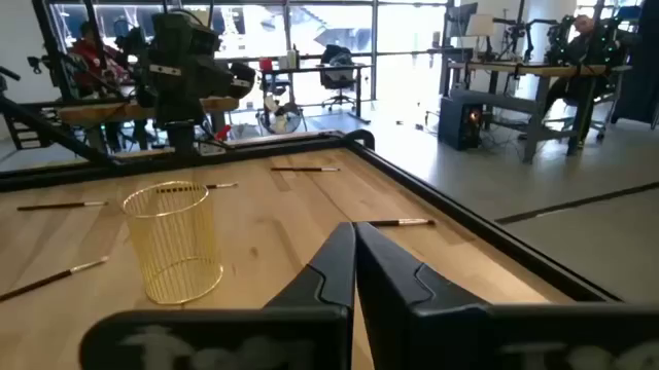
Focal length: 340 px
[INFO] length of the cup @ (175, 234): 126mm.
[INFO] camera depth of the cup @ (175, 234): 310mm.
